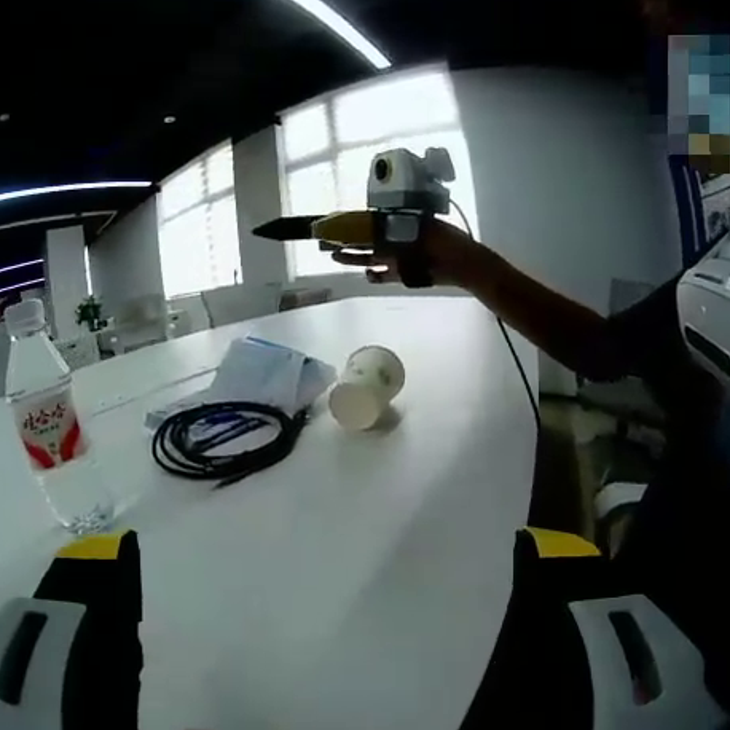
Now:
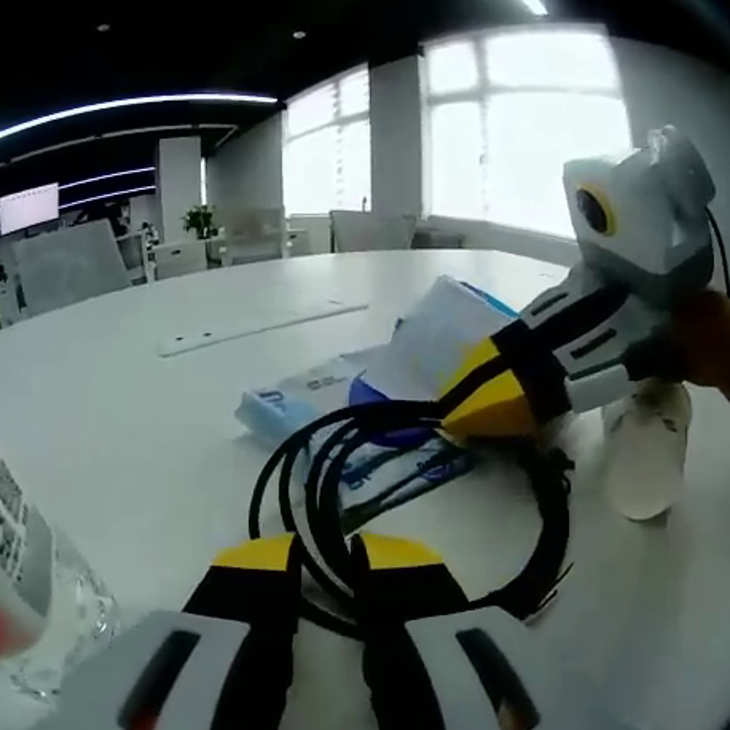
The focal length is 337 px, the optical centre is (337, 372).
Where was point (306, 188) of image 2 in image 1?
[183, 268]
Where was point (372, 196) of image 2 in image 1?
[242, 268]
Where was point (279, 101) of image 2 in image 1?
[153, 184]
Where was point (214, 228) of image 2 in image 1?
[103, 319]
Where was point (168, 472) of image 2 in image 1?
[117, 454]
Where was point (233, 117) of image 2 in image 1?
[112, 203]
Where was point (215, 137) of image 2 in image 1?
[97, 225]
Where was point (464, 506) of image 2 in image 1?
[262, 437]
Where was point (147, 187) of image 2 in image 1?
[38, 279]
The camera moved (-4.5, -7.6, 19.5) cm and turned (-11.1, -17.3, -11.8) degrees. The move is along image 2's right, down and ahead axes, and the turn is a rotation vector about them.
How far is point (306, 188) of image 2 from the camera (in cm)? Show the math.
Same point in image 1: (183, 268)
Lens distortion: too large to triangulate
Depth ≈ 437.0 cm
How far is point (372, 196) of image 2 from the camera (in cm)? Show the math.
Same point in image 1: (242, 268)
Lens distortion: too large to triangulate
Depth ≈ 338.1 cm
